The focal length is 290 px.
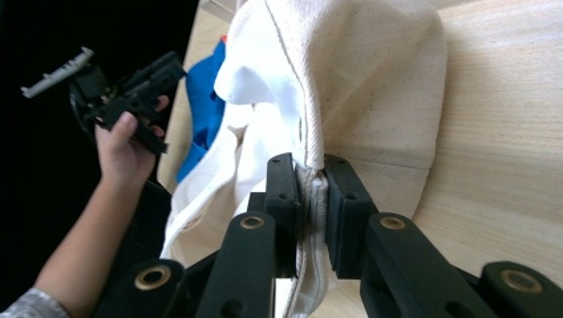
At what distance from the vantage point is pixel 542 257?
0.109m

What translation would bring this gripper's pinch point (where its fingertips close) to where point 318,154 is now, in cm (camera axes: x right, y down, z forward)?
(0.3, -0.8, -2.2)

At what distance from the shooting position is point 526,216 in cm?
11.5

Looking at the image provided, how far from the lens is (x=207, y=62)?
1.160 feet

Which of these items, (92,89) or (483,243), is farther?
(92,89)

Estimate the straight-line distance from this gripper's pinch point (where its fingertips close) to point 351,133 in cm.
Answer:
3.0

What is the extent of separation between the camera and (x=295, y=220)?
0.079m

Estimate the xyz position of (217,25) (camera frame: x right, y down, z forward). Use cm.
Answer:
(-9.8, -20.3, 43.9)

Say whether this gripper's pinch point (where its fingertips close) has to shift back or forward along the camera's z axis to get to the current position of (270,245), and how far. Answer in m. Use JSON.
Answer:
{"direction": "back", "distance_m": 0.049}

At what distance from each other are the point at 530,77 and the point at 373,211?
105 millimetres

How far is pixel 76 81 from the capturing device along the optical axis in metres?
0.341

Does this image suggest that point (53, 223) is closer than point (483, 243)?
No

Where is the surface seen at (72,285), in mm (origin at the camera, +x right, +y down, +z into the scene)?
(-305, 186, 419)

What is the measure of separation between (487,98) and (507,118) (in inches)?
0.52

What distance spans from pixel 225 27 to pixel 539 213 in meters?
0.408

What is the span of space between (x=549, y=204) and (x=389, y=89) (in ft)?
0.246

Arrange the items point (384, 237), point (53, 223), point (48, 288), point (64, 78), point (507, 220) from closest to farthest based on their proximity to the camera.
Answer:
point (384, 237)
point (507, 220)
point (64, 78)
point (48, 288)
point (53, 223)

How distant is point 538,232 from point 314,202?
9.4 cm

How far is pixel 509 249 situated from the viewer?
117 millimetres

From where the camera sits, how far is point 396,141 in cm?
12.7

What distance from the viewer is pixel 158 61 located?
0.387 metres

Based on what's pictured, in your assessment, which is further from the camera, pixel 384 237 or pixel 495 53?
pixel 495 53

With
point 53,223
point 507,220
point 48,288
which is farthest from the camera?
point 53,223

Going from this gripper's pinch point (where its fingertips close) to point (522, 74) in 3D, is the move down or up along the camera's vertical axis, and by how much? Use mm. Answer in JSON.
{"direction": "up", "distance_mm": 43}

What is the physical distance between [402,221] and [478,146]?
89 millimetres

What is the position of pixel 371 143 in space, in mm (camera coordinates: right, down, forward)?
(39, -7, 126)

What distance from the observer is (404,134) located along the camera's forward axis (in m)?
0.127
